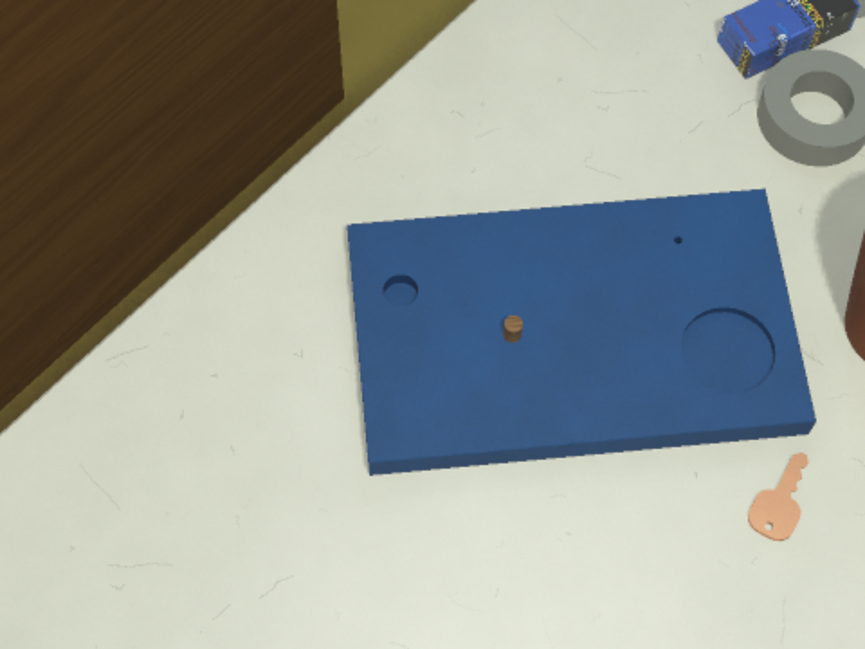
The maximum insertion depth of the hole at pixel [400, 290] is 0.3 inches.
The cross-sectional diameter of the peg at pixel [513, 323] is 0.3 inches.
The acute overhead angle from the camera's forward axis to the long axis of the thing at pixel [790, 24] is 61°.
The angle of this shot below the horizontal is 65°.
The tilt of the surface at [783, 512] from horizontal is 0°.
